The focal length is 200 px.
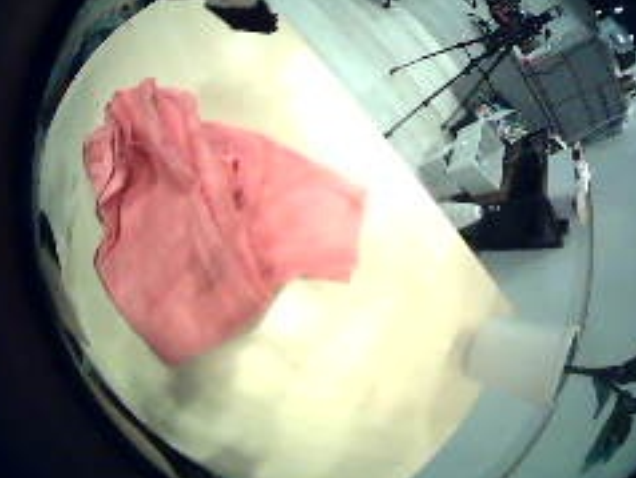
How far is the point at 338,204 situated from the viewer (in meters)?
0.264

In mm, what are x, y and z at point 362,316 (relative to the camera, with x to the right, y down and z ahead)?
(58, 116, 293)

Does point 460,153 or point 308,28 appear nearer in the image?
point 460,153

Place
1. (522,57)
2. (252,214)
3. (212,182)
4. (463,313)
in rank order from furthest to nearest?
(522,57) → (463,313) → (252,214) → (212,182)

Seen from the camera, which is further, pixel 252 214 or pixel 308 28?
pixel 308 28

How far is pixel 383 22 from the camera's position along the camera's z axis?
1.120 meters

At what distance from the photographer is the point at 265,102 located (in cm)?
25.7

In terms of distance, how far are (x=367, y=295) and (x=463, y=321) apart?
0.242m

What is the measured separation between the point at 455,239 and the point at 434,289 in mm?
112

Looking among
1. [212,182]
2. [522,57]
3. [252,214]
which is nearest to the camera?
[212,182]

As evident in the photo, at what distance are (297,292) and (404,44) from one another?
2.183 meters

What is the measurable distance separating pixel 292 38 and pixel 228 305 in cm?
40.6

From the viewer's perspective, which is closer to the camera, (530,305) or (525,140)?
(530,305)

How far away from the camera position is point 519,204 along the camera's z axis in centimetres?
67.3

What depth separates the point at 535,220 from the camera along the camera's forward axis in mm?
676

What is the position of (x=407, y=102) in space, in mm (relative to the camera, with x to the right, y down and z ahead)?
(623, -1030, 1179)

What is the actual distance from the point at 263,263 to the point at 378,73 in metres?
1.600

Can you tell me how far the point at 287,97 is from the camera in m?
0.263

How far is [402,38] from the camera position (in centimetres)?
116.2

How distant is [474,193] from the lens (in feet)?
3.134

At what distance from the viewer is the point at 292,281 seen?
10.81 inches

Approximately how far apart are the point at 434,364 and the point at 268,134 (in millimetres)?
483

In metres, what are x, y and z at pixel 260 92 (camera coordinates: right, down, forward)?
(-0.101, -0.204, 0.254)
